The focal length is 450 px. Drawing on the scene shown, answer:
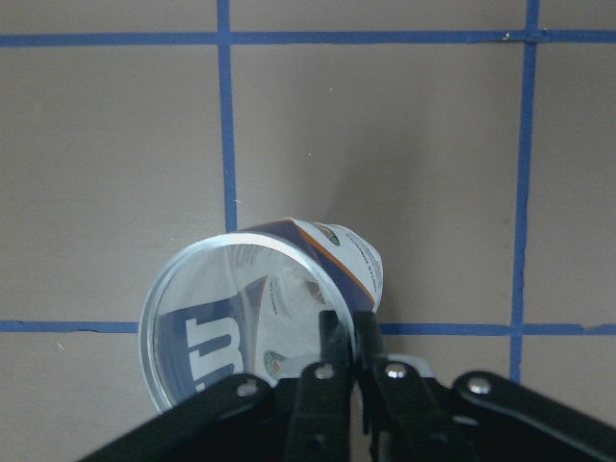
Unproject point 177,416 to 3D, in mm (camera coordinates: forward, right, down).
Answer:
(97, -30, 40)

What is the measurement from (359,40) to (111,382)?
0.36 metres

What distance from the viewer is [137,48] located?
36.2 cm

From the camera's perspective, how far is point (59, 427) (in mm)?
402

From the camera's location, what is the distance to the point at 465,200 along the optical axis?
367 millimetres

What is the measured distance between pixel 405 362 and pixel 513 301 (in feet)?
0.96

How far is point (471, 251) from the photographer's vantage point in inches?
14.62

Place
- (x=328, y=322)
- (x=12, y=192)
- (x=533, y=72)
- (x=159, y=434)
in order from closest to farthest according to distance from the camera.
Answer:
1. (x=159, y=434)
2. (x=328, y=322)
3. (x=533, y=72)
4. (x=12, y=192)

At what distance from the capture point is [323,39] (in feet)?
1.17

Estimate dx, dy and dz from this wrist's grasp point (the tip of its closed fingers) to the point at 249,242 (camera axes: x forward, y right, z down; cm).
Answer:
(1.1, -3.6, -3.4)

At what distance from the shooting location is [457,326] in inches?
14.90

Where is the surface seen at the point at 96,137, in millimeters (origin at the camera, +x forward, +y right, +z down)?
(371, -181, -76)

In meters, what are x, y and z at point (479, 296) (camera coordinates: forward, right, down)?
(0.375, 0.136, 0.056)

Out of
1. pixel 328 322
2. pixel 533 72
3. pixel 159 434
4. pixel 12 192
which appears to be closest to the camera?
pixel 159 434

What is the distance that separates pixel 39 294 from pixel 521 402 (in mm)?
405

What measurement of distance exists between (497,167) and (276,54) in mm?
199

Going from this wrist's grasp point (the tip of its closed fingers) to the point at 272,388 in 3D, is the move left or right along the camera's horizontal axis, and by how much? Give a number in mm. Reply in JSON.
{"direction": "left", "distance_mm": 22}

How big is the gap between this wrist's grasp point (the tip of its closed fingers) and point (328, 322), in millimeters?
10

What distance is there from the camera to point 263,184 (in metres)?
0.37

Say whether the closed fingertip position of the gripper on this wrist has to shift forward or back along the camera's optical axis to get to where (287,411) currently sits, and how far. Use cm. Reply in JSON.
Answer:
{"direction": "back", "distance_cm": 7.0}

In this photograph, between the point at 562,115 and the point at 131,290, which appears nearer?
the point at 562,115

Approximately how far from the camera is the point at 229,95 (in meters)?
0.36

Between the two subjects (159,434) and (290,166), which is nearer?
(159,434)

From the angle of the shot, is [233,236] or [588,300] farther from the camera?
[588,300]

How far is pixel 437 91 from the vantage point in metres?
0.36

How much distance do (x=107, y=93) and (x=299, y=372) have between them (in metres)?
0.33

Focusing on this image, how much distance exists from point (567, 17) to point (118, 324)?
0.44m
